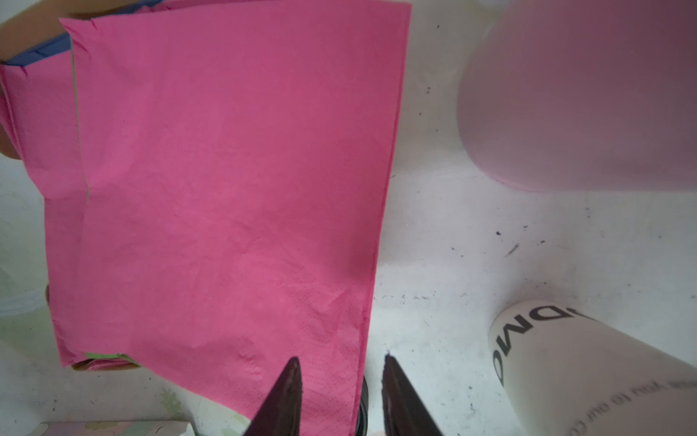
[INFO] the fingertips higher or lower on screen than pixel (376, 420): higher
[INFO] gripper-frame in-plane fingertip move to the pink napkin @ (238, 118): 6.3 centimeters to the left; 7.7 centimeters up
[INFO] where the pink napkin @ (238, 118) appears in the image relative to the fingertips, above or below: above
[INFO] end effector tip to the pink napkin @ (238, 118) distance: 13.7 centimeters
